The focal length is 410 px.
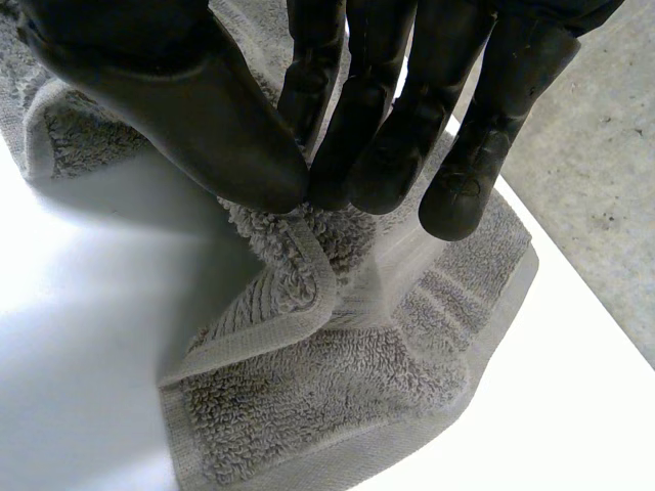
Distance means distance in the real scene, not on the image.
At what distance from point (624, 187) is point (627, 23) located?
0.702 feet

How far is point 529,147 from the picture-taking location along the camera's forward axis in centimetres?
61.0

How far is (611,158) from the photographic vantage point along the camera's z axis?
54.4cm

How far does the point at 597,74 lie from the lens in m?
0.548

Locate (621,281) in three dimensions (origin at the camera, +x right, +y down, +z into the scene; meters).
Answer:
(0.408, 0.054, 0.547)

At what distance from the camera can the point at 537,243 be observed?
54.4 centimetres

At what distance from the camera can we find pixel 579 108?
1.850 feet

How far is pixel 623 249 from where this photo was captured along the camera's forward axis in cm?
54.2

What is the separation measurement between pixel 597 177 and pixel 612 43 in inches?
6.98

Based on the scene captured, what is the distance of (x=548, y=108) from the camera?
0.590m

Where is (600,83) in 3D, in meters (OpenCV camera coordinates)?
(0.378, -0.217, 0.546)

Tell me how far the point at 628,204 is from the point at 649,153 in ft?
0.220

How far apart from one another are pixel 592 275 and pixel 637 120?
21.5 centimetres

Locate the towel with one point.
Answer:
(339,408)

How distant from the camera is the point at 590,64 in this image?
552 millimetres
